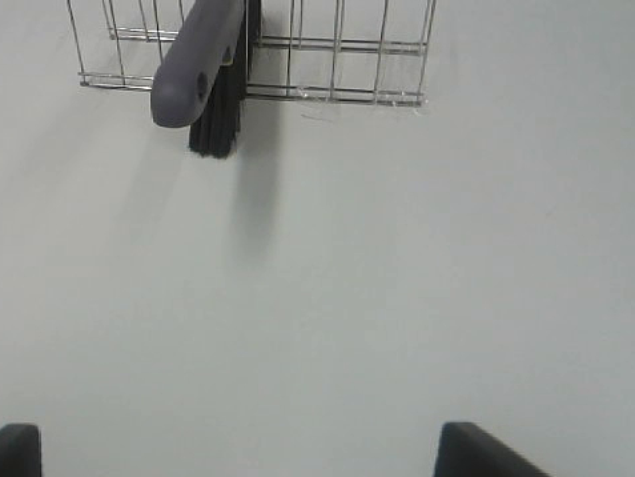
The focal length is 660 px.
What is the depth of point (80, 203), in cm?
50.2
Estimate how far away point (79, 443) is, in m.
0.379
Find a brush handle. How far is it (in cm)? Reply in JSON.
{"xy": [205, 43], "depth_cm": 39.1}
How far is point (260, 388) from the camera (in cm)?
39.7
